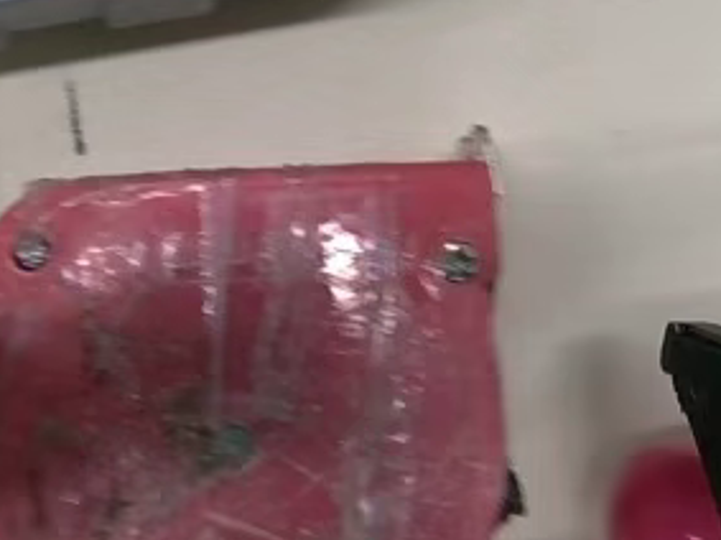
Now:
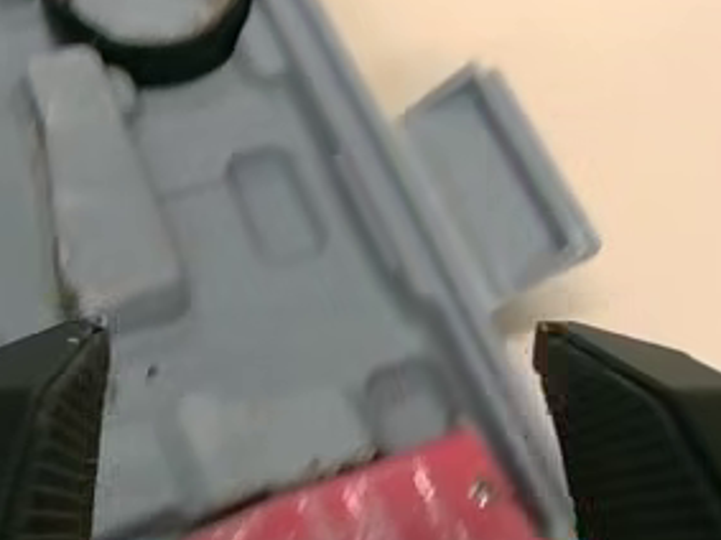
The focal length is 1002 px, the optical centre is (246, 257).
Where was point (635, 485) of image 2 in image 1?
on the gripper
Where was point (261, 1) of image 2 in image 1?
out of view
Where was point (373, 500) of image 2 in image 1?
moved
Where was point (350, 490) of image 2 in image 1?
moved
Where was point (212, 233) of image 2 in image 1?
out of view
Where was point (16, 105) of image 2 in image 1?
out of view
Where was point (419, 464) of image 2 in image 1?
moved
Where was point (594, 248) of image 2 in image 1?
out of view
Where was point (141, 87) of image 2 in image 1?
out of view
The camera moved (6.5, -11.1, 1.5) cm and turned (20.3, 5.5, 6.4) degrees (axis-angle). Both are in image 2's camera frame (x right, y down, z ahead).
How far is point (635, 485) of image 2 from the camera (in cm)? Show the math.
Same point in image 1: it moves with the camera, so can't triangulate
Estimated depth ≈ 8.0 cm
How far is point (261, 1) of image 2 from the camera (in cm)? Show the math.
Same point in image 1: out of view, so can't triangulate
Estimated depth ≈ 19.7 cm
